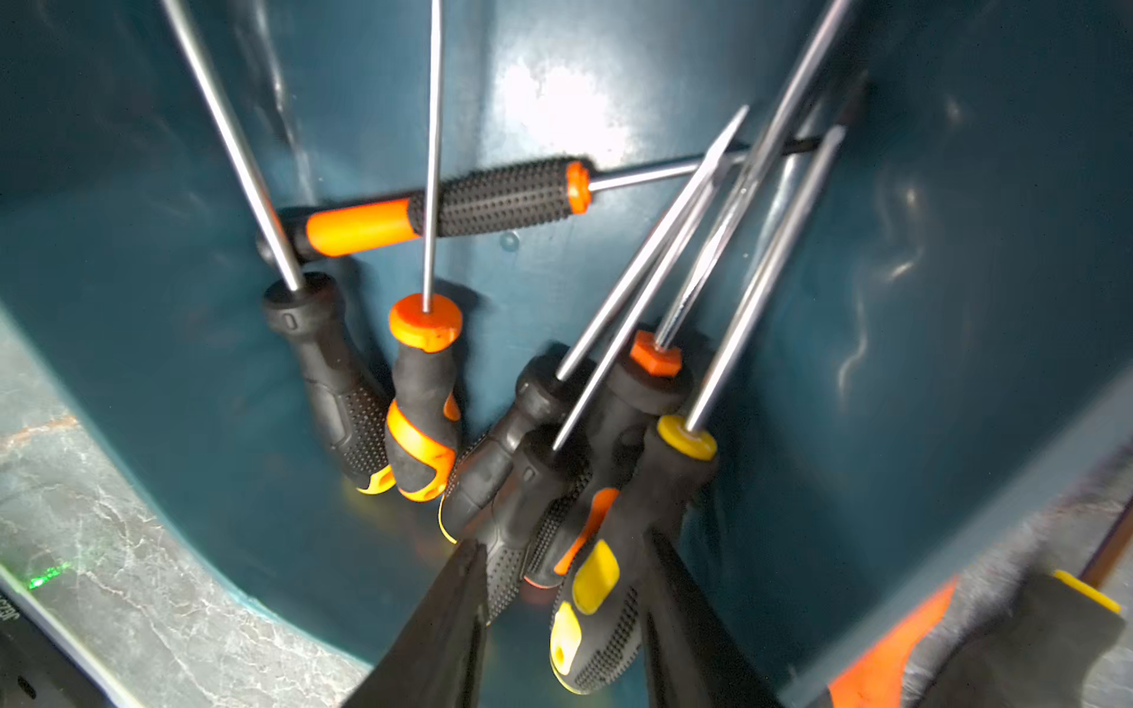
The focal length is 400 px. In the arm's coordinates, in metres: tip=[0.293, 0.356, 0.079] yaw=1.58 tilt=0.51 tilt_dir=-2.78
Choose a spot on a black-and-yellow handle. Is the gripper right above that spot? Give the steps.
Black-and-yellow handle: pixel (618, 552)
Going straight down, the gripper lands at: (578, 517)
Gap right in the image ≈ 0.013 m
Gap up in the image ≈ 0.000 m
Image right, in the arm's axes = (cos(yaw), sin(yaw)) = (cos(1.58), sin(1.58)) = (-0.009, 1.000)
Image up, in the arm's axes = (-sin(yaw), cos(yaw)) = (-1.000, -0.009)
Move = gap right × image right + gap up × image up = 0.013 × (-0.009, 1.000) + 0.000 × (-1.000, -0.009) = (0.000, 0.013) m
Goal = tip + move = (0.293, 0.356) + (0.000, 0.013) = (0.293, 0.369) m
Length of the move = √(0.000² + 0.013²) = 0.013 m
Lined up (within 0.02 m)? 0.013 < 0.02, so yes
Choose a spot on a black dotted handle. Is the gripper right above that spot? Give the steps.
Black dotted handle: pixel (516, 552)
Going straight down, the gripper lands at: (578, 517)
Gap right in the image ≈ -0.018 m
Gap up in the image ≈ -0.008 m
Image right, in the arm's axes = (cos(yaw), sin(yaw)) = (cos(1.58), sin(1.58)) = (-0.009, 1.000)
Image up, in the arm's axes = (-sin(yaw), cos(yaw)) = (-1.000, -0.009)
Move = gap right × image right + gap up × image up = -0.018 × (-0.009, 1.000) + (-0.008) × (-1.000, -0.009) = (0.008, -0.018) m
Goal = tip + move = (0.293, 0.356) + (0.008, -0.018) = (0.301, 0.338) m
Length of the move = √(0.008² + (-0.018)²) = 0.01970 m
Lined up (within 0.02 m)? 0.01970 < 0.02, so yes
